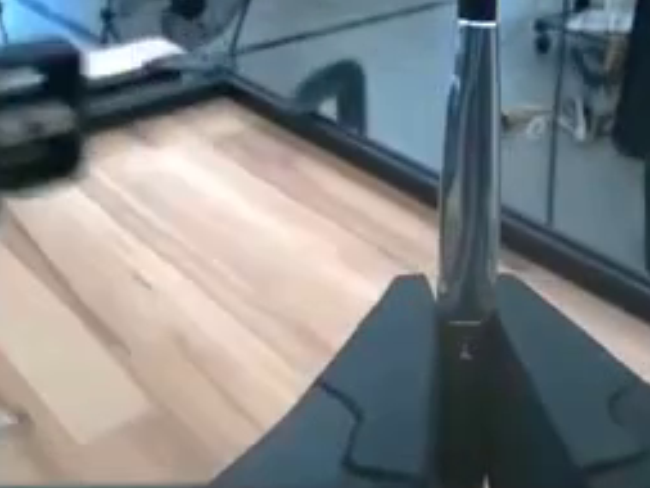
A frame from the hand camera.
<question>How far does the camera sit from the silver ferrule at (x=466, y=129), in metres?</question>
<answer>0.091 m.</answer>
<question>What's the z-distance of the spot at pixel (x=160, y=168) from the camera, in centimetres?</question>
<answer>Depth: 65.0 cm.</answer>
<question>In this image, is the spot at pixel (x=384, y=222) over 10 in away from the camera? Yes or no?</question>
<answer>yes</answer>
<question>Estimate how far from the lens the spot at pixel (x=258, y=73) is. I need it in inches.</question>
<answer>Close to 118.8 in.</answer>
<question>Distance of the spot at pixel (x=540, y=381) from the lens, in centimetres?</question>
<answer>7.6 cm from the camera.</answer>
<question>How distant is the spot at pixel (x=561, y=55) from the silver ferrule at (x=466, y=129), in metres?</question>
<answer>The distance is about 3.077 m.</answer>
